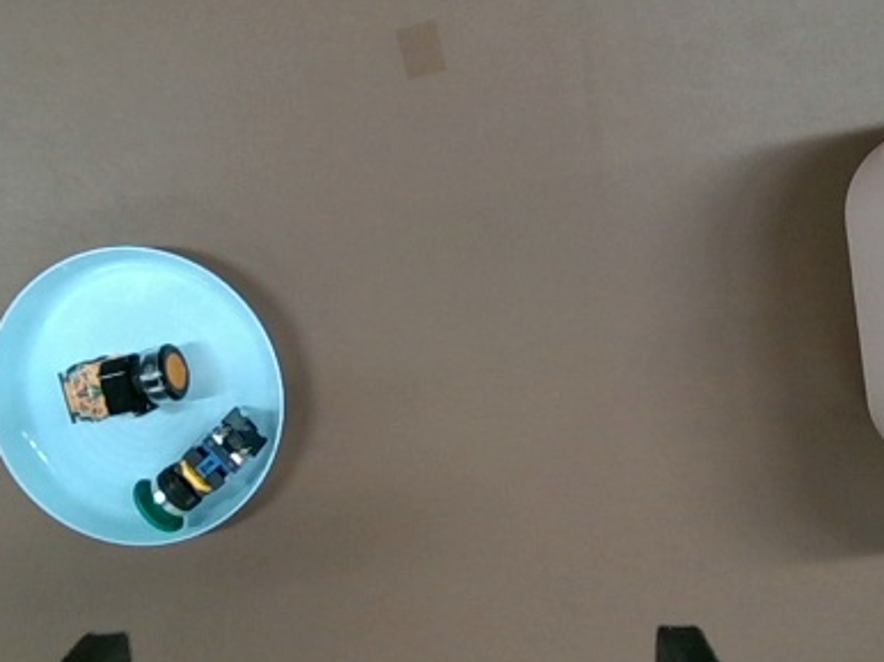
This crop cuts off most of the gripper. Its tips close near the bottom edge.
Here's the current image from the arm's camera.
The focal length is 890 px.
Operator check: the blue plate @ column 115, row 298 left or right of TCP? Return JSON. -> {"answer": "left"}
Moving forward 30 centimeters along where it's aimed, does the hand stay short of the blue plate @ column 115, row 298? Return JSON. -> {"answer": true}
